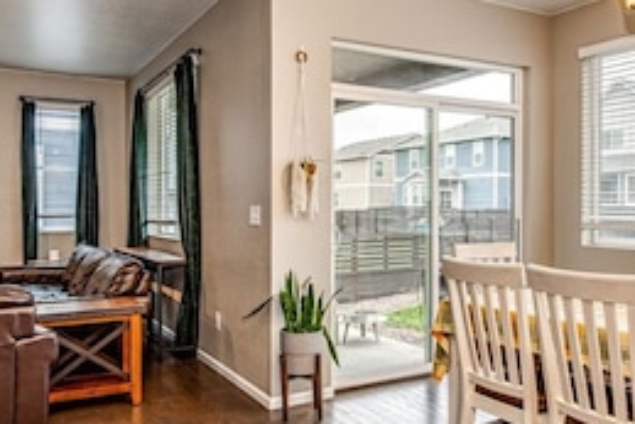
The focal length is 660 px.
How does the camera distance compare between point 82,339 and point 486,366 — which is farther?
point 82,339

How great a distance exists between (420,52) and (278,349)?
222 cm

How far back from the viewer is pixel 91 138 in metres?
7.69

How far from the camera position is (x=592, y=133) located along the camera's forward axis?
188 inches

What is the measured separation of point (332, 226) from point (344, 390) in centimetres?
108

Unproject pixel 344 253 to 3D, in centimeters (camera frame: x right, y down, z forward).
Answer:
(19, 27, 441)

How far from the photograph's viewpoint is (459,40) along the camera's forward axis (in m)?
4.71

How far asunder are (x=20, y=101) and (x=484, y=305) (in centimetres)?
646

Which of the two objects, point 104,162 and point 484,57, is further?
point 104,162

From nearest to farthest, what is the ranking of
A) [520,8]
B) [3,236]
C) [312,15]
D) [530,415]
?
[530,415]
[312,15]
[520,8]
[3,236]

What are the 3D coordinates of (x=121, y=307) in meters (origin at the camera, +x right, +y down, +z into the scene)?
(-1.21, 0.59, 4.21)

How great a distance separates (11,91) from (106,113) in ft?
3.29

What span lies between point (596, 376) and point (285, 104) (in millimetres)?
2573

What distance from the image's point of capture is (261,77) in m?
4.18

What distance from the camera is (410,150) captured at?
464cm

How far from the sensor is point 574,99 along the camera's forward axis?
16.1ft

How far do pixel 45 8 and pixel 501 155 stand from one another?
12.1 feet

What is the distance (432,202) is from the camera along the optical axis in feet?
15.4

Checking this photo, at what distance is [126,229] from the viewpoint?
8.03 metres

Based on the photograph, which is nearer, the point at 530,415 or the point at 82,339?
the point at 530,415

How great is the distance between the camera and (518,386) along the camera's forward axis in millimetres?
2444

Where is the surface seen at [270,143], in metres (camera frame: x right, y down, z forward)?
(-0.27, -0.42, 4.06)

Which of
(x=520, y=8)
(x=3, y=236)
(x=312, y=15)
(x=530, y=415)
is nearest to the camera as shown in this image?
(x=530, y=415)
